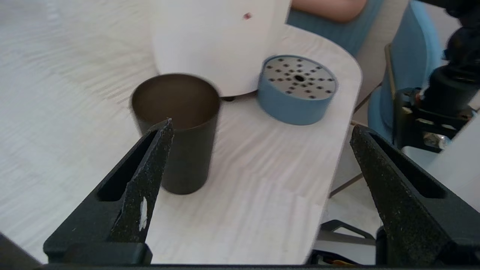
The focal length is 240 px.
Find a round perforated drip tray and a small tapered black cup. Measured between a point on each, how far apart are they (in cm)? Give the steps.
Round perforated drip tray: at (300, 78), depth ≈ 39.7 cm
Small tapered black cup: at (177, 96), depth ≈ 25.6 cm
Offset in the image plane ≈ 17.4 cm
Depth offset = 39.7 − 25.6 = 14.1 cm
Total distance = √(offset in the image plane² + depth offset²) = √(17.4² + 14.1²) = 22.4 cm
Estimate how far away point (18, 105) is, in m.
0.354
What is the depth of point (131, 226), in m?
0.086
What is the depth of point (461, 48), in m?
0.419
